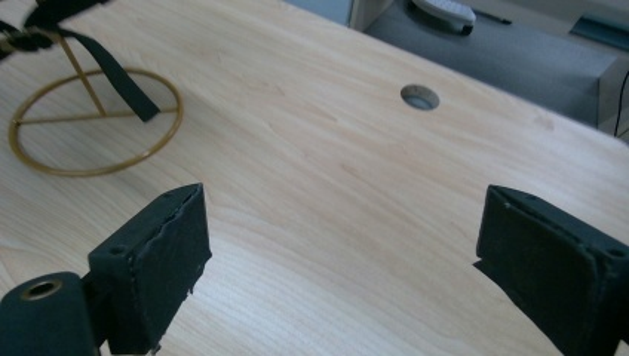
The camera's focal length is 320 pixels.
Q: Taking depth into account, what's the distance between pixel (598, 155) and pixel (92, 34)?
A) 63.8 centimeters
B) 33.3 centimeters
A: A
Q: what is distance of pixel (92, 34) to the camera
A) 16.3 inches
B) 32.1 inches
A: A
